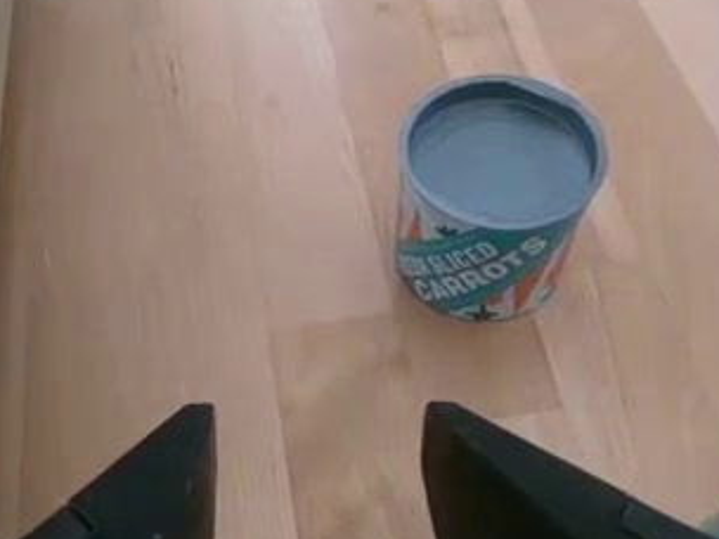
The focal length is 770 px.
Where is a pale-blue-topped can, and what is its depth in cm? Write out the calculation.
Pixel: (504, 147)
Edge pixels: (496, 319), (506, 75)
Size in pixels = √((506 − 496)² + (319 − 75)²) = 244 px
Physical size ≈ 8.4 cm
Distance = focal length × physical size ÷ size in pixels = 770 × 8.4 ÷ 244 = 26.5 cm
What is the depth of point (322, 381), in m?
0.28
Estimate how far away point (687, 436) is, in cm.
24.9
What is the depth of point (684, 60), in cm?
32.9
